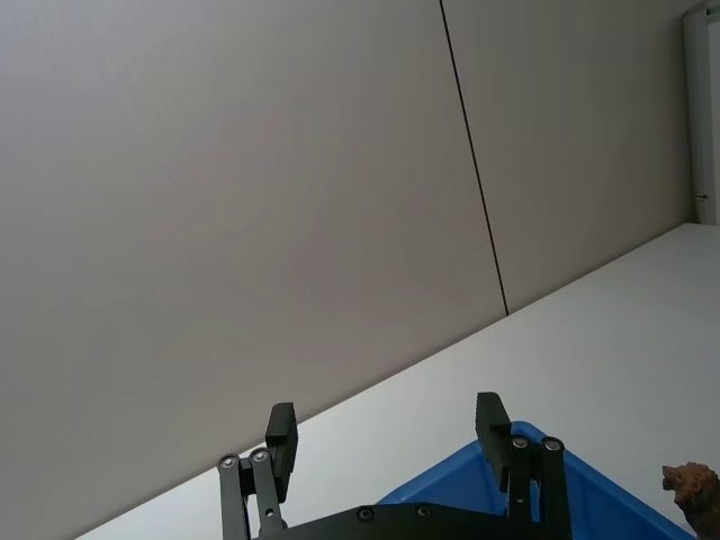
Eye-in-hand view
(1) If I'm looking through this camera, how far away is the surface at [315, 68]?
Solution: 509 millimetres
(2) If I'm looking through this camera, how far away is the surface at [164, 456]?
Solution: 509 millimetres
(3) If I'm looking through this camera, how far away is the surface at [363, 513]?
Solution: 120 millimetres
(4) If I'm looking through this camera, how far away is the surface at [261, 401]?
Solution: 547 millimetres
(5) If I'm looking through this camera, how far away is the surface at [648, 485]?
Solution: 363 millimetres
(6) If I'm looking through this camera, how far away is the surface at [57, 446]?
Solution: 462 millimetres
